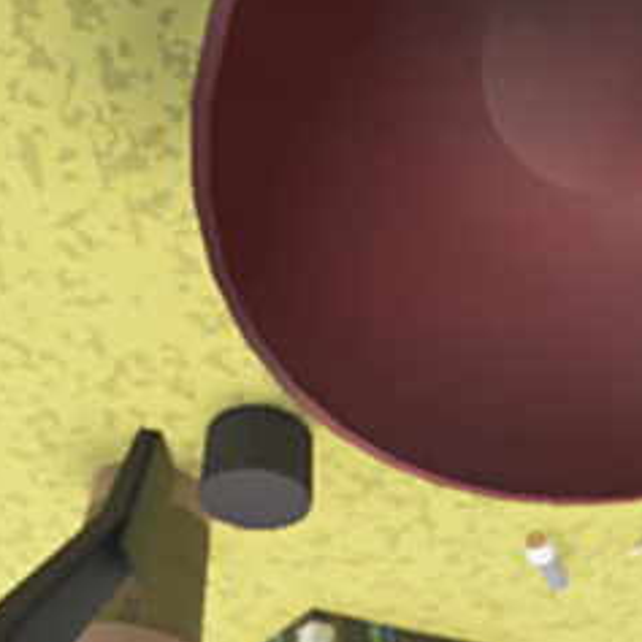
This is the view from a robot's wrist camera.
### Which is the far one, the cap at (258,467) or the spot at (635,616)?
the spot at (635,616)

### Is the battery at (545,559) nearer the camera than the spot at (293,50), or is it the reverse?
the spot at (293,50)

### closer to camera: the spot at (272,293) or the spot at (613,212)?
the spot at (272,293)

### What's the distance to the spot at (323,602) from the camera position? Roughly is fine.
~0.35 metres

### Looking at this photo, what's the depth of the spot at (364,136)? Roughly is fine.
~0.16 metres

